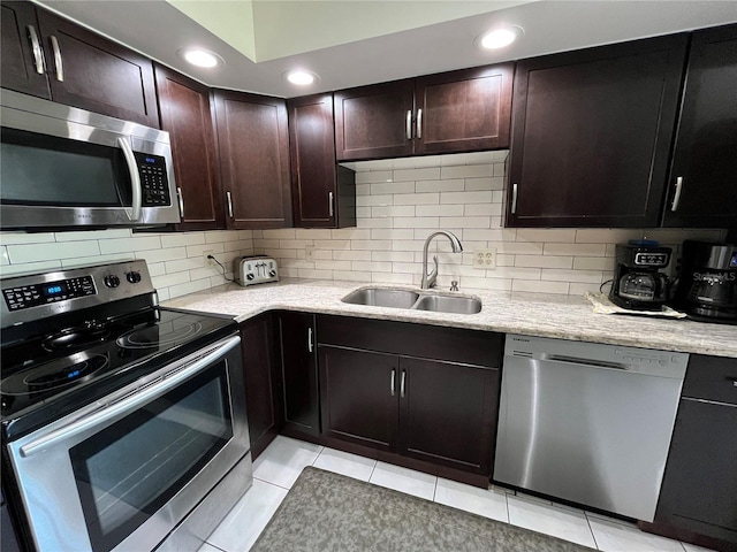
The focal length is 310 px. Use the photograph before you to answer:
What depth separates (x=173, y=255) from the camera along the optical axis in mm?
1867

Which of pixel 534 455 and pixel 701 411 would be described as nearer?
pixel 701 411

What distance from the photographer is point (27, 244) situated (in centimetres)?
127

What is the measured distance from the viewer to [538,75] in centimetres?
144

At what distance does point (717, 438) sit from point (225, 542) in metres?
2.08

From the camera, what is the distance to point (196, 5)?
1.15 meters

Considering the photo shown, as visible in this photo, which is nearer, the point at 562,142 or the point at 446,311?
the point at 562,142

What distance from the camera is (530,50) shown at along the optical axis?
1381mm

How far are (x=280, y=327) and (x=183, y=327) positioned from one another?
53cm

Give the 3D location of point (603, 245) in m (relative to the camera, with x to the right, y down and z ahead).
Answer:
(1.33, -0.17, 1.74)

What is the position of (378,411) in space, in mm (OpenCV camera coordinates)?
(54, 751, 1719)

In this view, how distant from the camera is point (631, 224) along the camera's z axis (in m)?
1.43

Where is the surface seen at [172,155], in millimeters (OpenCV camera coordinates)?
(-941, -577, 1484)

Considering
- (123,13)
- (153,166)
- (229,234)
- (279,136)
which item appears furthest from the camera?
(229,234)

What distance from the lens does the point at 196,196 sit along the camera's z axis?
163 centimetres

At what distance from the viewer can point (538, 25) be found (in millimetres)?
1211

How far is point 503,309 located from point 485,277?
46cm

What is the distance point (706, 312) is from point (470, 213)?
1.18 m

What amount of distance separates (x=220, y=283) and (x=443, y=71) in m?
1.91

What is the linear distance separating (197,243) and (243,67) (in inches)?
42.5

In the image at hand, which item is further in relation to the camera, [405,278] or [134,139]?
[405,278]

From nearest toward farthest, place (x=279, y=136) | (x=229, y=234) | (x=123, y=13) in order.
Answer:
(x=123, y=13) < (x=279, y=136) < (x=229, y=234)

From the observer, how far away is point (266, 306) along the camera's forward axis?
172 centimetres
